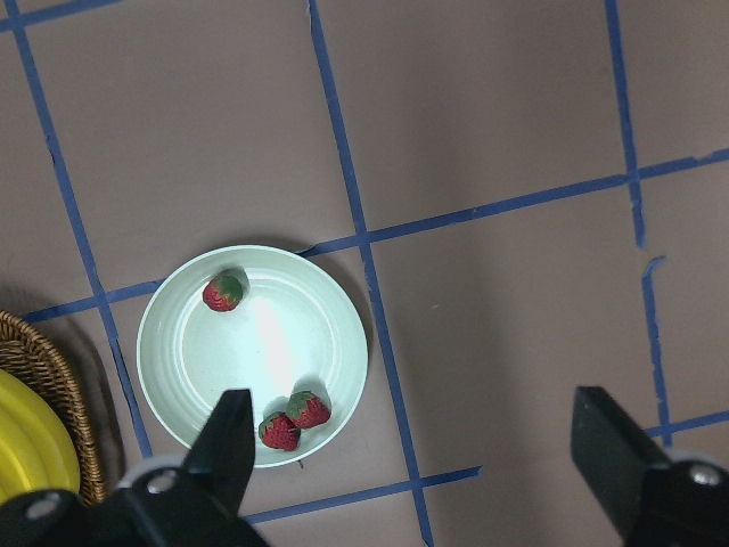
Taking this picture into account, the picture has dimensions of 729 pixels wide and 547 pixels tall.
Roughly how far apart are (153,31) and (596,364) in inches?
18.80

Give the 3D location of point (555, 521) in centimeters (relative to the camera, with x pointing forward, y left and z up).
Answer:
(51.2, -17.5, -24.0)

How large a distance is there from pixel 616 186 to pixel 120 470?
1.700ft

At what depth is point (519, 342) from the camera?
0.481 metres

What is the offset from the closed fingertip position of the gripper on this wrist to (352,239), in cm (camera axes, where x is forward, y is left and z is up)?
(30.5, 3.0, 6.6)

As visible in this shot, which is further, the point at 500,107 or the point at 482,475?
the point at 482,475

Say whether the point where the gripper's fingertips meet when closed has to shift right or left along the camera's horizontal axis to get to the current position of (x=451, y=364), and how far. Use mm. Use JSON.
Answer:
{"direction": "right", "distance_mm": 60}

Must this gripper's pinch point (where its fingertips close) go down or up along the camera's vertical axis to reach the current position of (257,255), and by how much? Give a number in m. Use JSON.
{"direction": "up", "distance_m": 0.052}

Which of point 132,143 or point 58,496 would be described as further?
point 132,143

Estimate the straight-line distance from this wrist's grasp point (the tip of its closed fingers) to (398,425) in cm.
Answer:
35.1

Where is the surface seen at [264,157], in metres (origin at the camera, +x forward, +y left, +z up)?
(0.452, 0.092, 0.096)

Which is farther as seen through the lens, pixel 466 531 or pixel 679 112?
pixel 466 531

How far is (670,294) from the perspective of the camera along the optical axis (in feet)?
1.563

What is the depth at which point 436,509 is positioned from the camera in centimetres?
50.8

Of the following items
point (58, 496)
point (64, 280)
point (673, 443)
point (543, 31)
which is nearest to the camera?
point (58, 496)

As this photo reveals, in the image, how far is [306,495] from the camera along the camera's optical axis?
50.5cm

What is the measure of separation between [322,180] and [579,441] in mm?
351

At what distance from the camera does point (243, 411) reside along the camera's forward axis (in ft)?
0.435

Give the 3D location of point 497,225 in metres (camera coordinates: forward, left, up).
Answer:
(0.463, -0.108, 0.040)

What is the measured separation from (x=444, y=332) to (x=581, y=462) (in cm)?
34.0

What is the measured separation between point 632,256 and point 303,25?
0.344 metres

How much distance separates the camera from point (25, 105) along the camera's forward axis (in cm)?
44.2

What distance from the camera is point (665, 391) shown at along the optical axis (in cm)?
49.1

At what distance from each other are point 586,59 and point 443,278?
0.217m

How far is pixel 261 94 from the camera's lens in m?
0.443

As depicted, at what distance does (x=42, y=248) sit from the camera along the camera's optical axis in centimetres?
46.2

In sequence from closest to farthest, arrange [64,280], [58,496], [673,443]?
[58,496] < [64,280] < [673,443]
